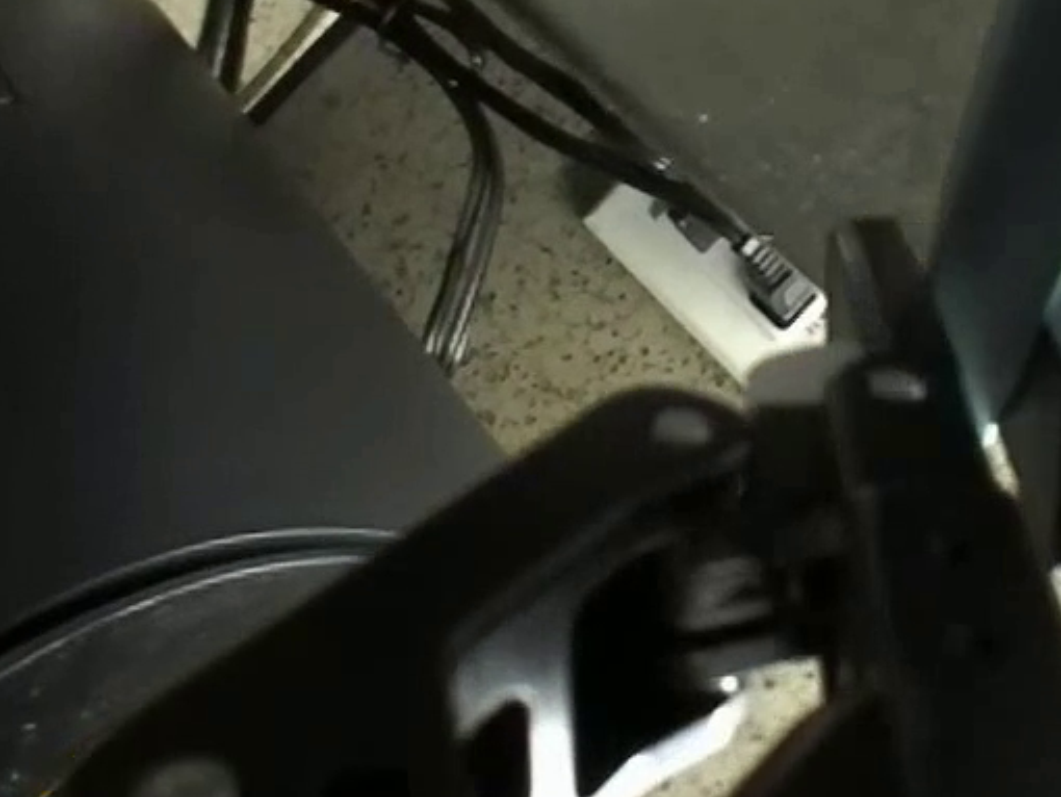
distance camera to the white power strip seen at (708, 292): 20 inches
